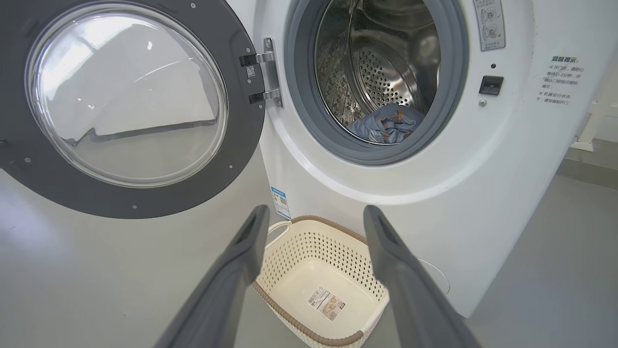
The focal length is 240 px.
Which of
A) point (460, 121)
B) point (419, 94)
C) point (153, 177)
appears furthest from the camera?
point (419, 94)

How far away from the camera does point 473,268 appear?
0.381m

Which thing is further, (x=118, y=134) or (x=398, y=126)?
(x=398, y=126)

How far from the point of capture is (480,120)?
0.296 m

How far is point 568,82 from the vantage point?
215mm

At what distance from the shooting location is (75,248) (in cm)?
76.0

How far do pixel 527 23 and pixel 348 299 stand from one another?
21.29 inches

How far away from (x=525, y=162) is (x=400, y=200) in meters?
0.192

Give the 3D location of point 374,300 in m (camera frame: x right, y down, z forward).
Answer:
(0.146, 0.279, 0.515)

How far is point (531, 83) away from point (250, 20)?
43.7cm

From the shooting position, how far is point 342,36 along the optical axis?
62.7 centimetres

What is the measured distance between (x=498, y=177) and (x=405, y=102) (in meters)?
0.417

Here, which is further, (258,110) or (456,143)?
(258,110)

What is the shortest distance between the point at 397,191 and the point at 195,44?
0.421 meters

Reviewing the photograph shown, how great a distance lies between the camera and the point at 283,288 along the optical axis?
0.575 m

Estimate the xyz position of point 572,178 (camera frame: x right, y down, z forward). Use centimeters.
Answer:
(93.9, 2.4, 80.9)

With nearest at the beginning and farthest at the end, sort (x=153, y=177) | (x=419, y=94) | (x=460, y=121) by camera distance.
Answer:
(x=460, y=121) → (x=153, y=177) → (x=419, y=94)

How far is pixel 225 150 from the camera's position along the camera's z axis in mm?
491

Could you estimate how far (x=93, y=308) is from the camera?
0.580 metres

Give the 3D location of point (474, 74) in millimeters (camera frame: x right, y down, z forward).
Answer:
(197, -114, 278)

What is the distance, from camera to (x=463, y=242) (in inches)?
14.70

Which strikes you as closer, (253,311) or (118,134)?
(118,134)

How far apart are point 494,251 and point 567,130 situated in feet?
0.636
